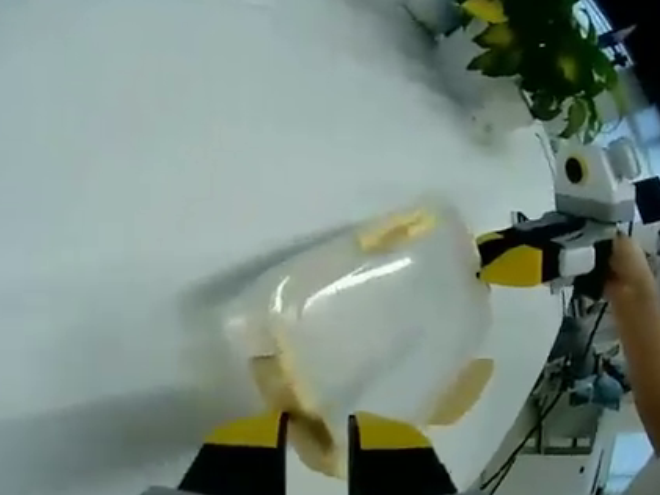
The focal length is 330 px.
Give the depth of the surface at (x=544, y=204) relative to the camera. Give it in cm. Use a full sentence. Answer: From where the picture was taken, the surface at (x=544, y=204) is about 74.2 cm away.
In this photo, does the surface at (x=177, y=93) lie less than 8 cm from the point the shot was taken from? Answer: nope
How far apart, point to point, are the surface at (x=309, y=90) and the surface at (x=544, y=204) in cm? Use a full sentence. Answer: The surface at (x=309, y=90) and the surface at (x=544, y=204) are 76.1 cm apart.
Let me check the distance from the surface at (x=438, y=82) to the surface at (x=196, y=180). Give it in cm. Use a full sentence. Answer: A string stretched from the surface at (x=438, y=82) to the surface at (x=196, y=180) would measure 42.9 cm.
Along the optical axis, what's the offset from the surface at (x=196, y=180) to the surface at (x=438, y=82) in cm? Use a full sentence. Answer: Along the optical axis, the surface at (x=438, y=82) is offset behind the surface at (x=196, y=180) by 27.3 cm.
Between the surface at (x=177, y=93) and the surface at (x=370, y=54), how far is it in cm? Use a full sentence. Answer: Measured in 3D, the distance from the surface at (x=370, y=54) to the surface at (x=177, y=93) is 25.5 cm.
